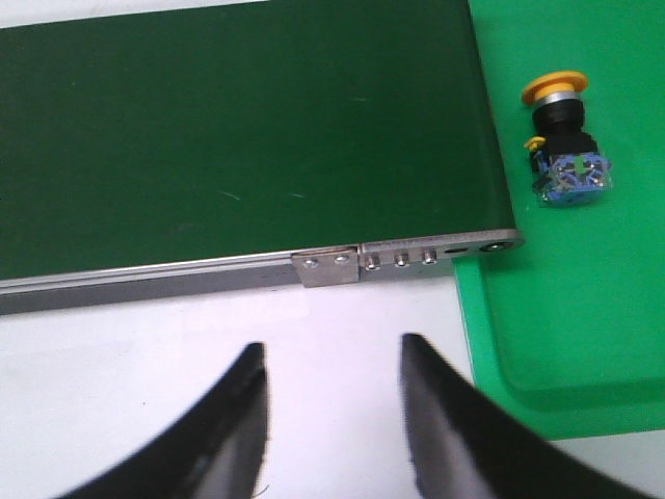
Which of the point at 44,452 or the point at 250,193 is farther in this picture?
the point at 44,452

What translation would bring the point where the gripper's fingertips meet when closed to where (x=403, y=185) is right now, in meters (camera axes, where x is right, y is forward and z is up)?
(0.034, 0.140, 0.058)

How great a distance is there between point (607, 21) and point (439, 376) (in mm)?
365

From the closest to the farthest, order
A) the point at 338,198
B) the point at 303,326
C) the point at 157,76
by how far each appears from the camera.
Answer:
the point at 338,198, the point at 157,76, the point at 303,326

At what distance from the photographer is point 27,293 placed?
0.26 metres

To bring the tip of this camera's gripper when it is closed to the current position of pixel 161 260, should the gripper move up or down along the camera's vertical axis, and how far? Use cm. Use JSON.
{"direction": "up", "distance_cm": 2.1}

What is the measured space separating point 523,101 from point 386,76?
11.1 cm

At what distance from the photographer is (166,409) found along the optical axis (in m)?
0.29

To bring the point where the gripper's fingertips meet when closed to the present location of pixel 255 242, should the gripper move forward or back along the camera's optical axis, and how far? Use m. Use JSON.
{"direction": "forward", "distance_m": 0.134}

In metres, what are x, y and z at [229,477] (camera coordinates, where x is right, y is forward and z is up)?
(-0.015, 0.080, -0.037)

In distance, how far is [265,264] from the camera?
0.836 ft

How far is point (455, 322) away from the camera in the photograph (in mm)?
303

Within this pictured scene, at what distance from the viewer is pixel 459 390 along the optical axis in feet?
0.29

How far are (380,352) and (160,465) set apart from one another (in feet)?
0.79

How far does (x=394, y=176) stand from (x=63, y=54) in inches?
7.62

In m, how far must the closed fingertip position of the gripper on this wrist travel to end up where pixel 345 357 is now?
0.19

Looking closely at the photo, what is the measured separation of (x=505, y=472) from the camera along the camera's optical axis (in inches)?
2.53

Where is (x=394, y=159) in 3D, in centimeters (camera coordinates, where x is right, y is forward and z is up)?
(3.3, 26.1, 4.0)

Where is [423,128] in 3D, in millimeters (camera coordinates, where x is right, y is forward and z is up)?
(49, 265, 56)

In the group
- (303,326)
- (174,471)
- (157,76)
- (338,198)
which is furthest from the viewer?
(303,326)

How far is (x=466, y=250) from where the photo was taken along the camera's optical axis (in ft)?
0.85

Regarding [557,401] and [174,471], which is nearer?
[174,471]

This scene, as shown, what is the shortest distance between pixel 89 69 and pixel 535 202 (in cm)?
27.2

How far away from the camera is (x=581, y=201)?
0.31m

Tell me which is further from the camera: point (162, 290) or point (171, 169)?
point (162, 290)

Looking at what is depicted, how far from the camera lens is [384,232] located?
0.25 metres

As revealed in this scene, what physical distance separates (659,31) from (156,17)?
333 mm
